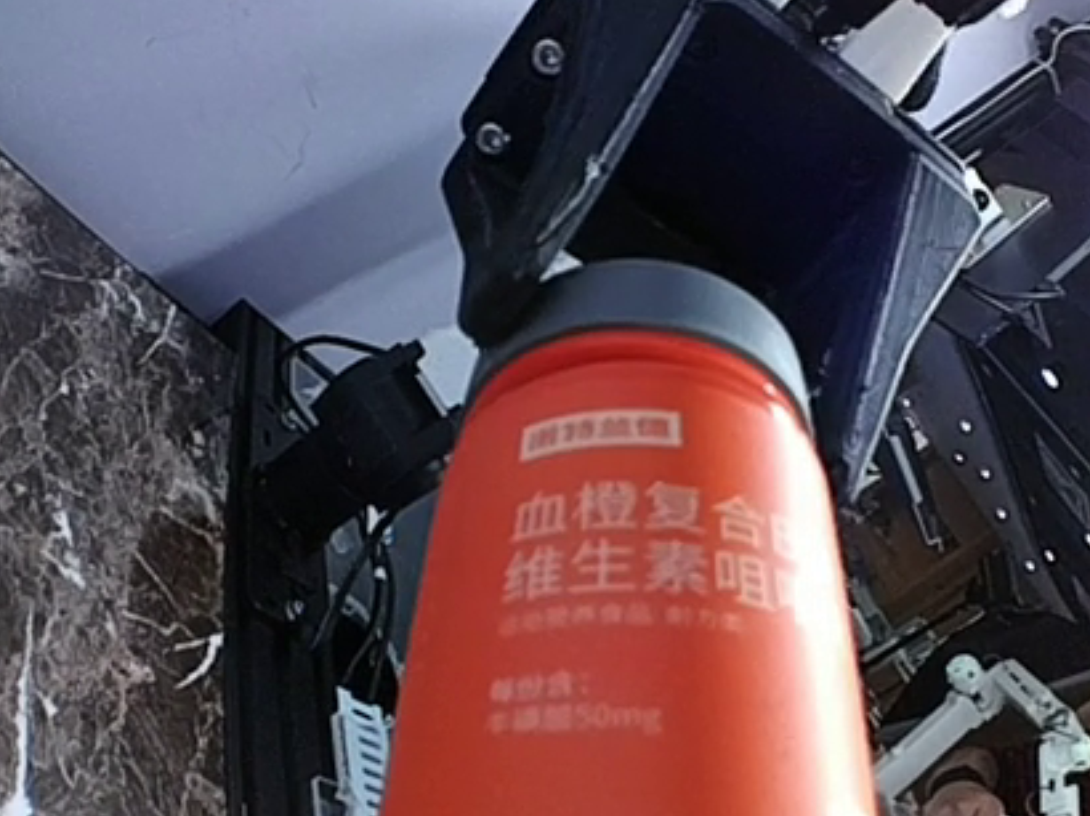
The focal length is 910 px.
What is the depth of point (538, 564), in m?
0.088
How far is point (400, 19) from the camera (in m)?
0.618
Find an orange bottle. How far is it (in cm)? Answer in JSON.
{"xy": [628, 812], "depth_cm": 6.7}
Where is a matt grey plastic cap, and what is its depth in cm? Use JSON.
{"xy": [615, 293], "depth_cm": 12.0}
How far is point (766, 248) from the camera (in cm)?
20.0
